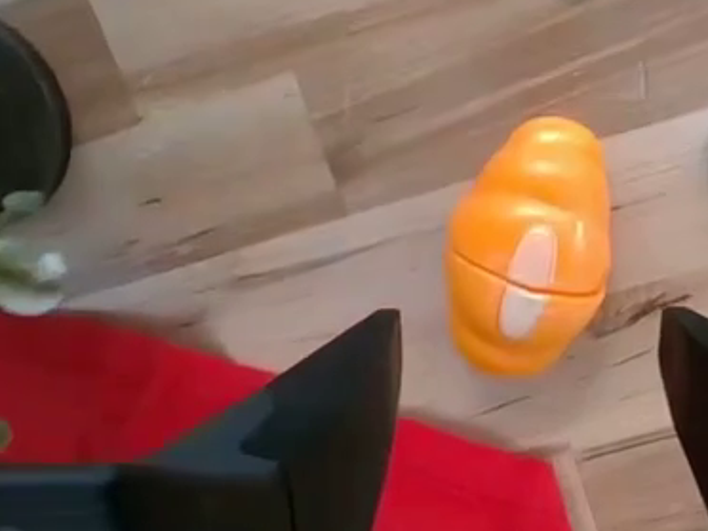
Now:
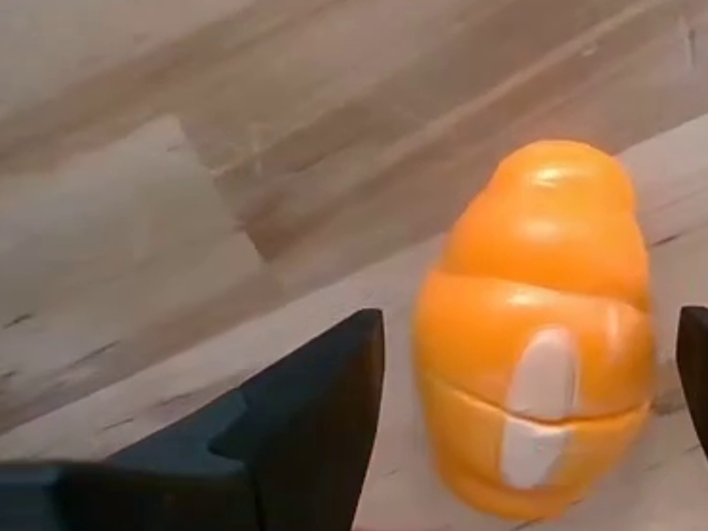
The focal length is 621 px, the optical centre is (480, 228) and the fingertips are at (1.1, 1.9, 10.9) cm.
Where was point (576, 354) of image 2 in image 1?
[555, 247]
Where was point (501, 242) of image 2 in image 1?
[513, 174]
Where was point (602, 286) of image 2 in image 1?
[576, 208]
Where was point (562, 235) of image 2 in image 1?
[553, 172]
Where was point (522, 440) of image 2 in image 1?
[516, 300]
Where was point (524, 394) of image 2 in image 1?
[520, 268]
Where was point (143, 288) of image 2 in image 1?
[246, 191]
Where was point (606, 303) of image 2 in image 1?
[577, 218]
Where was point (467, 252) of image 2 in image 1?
[490, 179]
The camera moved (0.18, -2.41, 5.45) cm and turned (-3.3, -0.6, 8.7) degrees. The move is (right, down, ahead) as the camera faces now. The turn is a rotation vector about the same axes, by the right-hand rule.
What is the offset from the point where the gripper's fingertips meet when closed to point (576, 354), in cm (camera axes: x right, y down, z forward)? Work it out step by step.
Match in image 1: (555, 247)
Lens distortion: small
Corrected for the turn = (555, 247) rotated by (3.3, 0.6, -8.7) degrees = (561, 199)
Disparity in y = 199 - 354 = -155 px
Pixels from centre = 199 - 228 = -29 px
Depth = (focal length * move down - pixels from centre * move ahead) / disparity = (621 * (-2.41) - (-29) * 5.45) / (-155) = (-1496.61 - (-158.05)) / (-155) = -1338.56 / (-155) = 8.6 cm
Right of the camera = (x - centre x) * depth / focal length = (576 - 480) * 8.6 / 621 = 1.3 cm
Down from the camera = (y - centre y) * depth / focal length = (354 - 228) * 8.6 / 621 = 1.7 cm
From the fingertips = (right, down, depth) - fingertips = (1.3, 1.7, 8.6) - (1.1, 1.9, 10.9) = (0.2, -0.2, -2.3) cm
If I closed now, would that point be between the fingertips? yes
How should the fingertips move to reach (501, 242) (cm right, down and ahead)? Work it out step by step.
Match in image 1: (513, 174)
Lens distortion: small
Corrected for the turn = (513, 174) rotated by (3.3, 0.6, -8.7) degrees = (508, 133)
Disparity in y = 133 - 242 = -109 px
Pixels from centre = 133 - 228 = -95 px
Depth = (focal length * move down - pixels from centre * move ahead) / disparity = (621 * (-2.41) - (-95) * 5.45) / (-109) = (-1496.61 - (-517.75)) / (-109) = -978.86 / (-109) = 9.0 cm
Right of the camera = (x - centre x) * depth / focal length = (501 - 480) * 9.0 / 621 = 0.3 cm
Down from the camera = (y - centre y) * depth / focal length = (242 - 228) * 9.0 / 621 = 0.2 cm
From the fingertips = (right, down, depth) - fingertips = (0.3, 0.2, 9.0) - (1.1, 1.9, 10.9) = (-0.8, -1.7, -1.9) cm
If I closed now, would that point be between the fingertips? no
